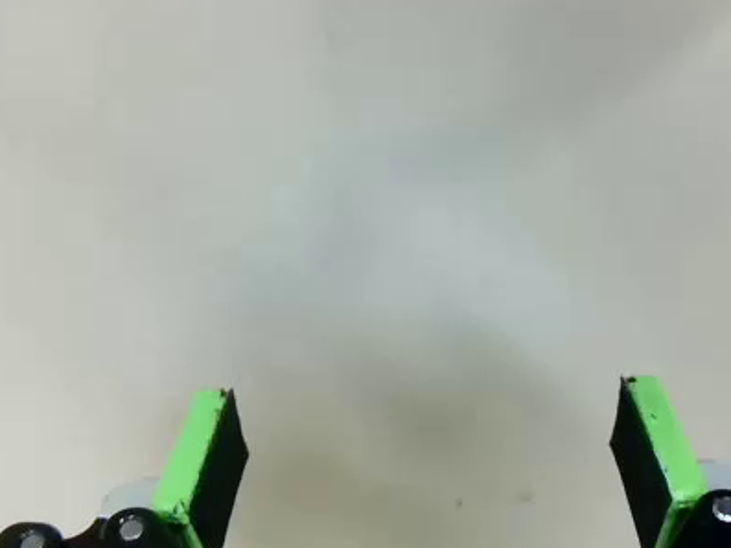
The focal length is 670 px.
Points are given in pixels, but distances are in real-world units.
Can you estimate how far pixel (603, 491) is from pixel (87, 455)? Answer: 20.8 centimetres
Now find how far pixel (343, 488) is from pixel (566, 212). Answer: 13.9 centimetres
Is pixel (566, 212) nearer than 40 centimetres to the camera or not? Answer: Yes
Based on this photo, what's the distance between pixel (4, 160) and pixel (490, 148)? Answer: 19.6 centimetres
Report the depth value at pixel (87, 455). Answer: 24.2 centimetres
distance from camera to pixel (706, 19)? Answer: 26.9 centimetres
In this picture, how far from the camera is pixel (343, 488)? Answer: 25.0 centimetres
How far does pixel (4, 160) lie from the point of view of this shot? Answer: 24.2 centimetres
